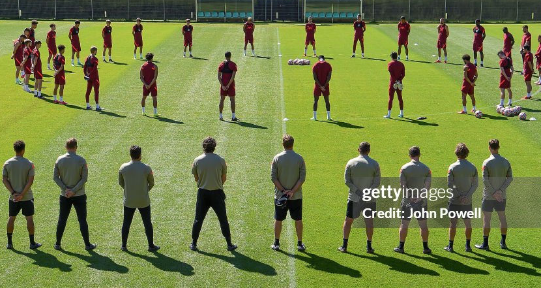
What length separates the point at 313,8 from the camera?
59.0 meters

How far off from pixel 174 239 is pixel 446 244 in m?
4.90

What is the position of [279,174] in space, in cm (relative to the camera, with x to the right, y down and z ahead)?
(16, 51, 1188)

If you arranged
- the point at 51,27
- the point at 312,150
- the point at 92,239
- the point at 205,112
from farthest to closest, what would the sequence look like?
1. the point at 51,27
2. the point at 205,112
3. the point at 312,150
4. the point at 92,239

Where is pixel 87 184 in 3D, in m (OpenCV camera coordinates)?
(-4.13, 0.91, 16.05)

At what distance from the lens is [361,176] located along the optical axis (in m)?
11.7

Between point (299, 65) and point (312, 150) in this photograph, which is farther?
point (299, 65)

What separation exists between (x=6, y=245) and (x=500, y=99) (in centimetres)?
1858

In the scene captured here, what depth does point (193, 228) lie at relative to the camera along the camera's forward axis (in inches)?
483

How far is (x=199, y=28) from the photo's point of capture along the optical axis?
51.3 m

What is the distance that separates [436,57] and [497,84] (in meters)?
7.54

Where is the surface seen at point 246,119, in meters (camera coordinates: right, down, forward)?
(-0.78, -0.79, 22.70)

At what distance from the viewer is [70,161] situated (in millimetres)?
12006

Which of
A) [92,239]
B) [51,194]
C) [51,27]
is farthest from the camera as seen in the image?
[51,27]

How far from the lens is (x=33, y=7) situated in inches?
2344

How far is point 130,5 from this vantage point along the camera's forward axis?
198 ft

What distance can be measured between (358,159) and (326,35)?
36.3 meters

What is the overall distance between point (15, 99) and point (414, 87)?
49.4ft

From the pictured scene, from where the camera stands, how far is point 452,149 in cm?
1901

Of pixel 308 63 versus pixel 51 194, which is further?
pixel 308 63

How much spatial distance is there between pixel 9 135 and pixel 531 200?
46.9 feet

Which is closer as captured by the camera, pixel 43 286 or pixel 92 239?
pixel 43 286

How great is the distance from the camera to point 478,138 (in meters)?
20.2
